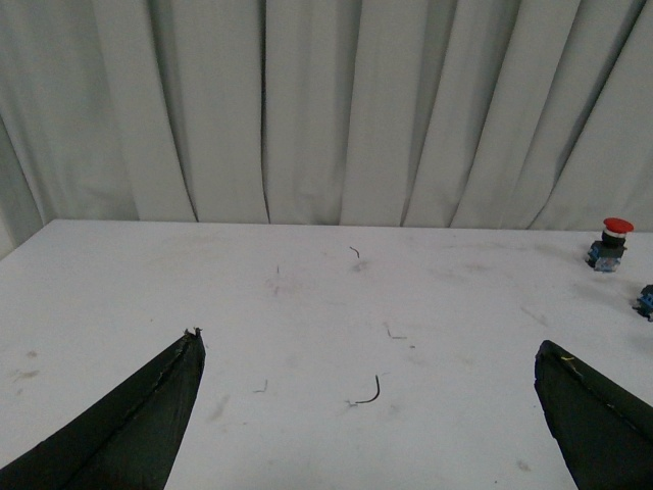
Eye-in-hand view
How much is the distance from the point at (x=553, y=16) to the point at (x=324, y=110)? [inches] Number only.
12.2
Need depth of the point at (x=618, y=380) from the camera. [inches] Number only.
17.1
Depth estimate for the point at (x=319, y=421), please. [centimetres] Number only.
37.7
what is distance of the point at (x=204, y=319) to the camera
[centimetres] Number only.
49.4
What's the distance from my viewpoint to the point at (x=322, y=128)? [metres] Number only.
0.593
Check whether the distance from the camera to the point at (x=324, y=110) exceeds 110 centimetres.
no
